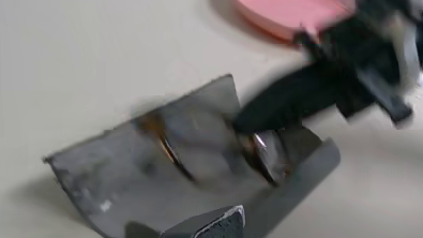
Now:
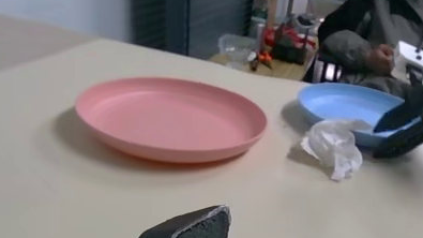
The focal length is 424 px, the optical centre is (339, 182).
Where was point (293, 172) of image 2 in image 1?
hidden
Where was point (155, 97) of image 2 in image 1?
out of view
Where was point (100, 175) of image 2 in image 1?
[238, 38]
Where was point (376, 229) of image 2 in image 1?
out of view
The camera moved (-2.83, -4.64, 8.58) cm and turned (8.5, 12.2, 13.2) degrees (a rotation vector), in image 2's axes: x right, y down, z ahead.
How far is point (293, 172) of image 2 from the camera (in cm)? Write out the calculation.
Match in image 1: hidden, so can't triangulate
Estimated depth ≈ 44.5 cm
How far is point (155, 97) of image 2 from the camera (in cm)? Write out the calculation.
Match in image 1: out of view, so can't triangulate
Estimated depth ≈ 52.1 cm
